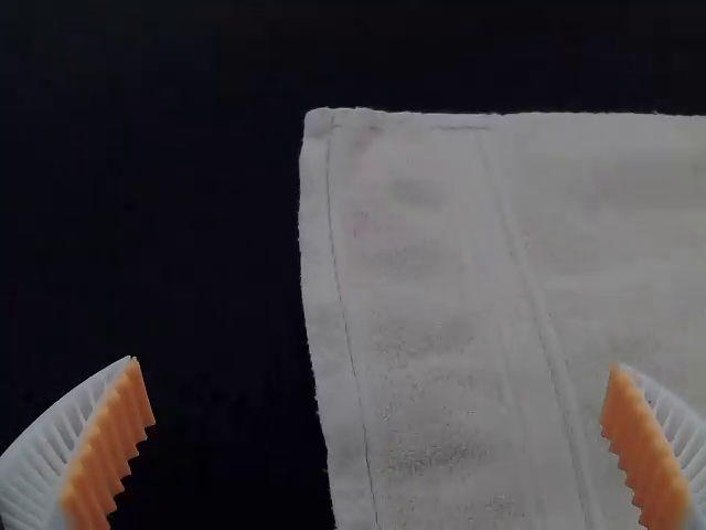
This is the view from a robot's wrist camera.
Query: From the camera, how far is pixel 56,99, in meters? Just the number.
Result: 0.280
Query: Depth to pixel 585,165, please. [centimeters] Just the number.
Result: 26.6
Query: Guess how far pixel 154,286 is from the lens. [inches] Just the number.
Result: 8.8
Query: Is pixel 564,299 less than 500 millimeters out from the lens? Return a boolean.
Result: true
